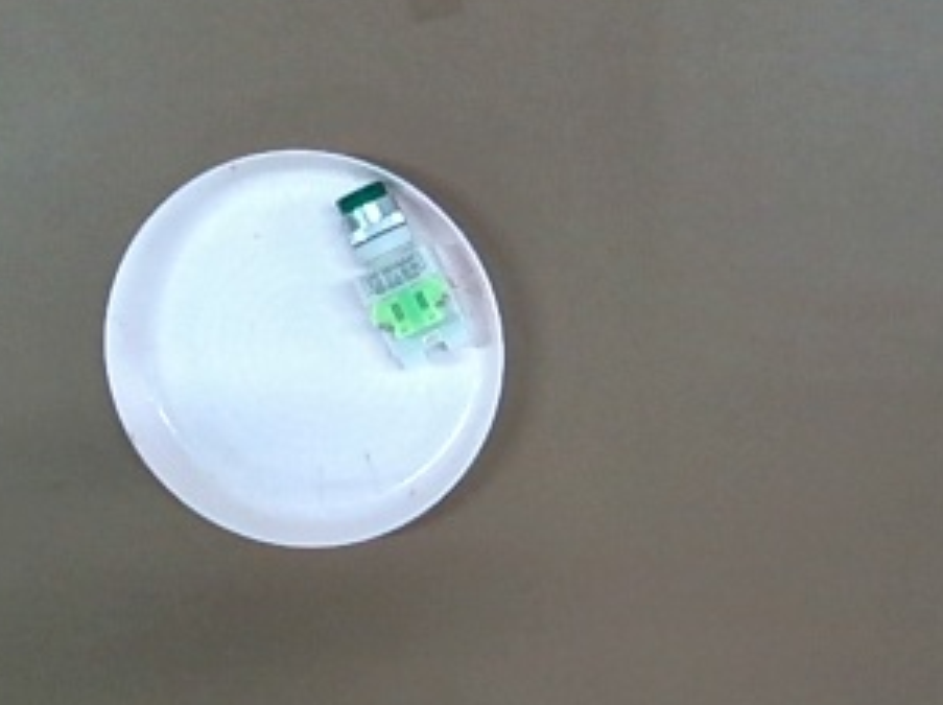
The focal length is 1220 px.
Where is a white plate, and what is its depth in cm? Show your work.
Location: (258, 386)
Opposite edges: (104, 349), (502, 349)
Size in the image = 502 - 104 = 398 px
Real size: about 18.6 cm
Distance = focal length * real size / size in the image = 1220 * 18.6 / 398 = 57.0 cm
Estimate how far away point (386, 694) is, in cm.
60.0
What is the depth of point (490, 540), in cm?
58.7
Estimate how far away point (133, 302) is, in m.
0.56
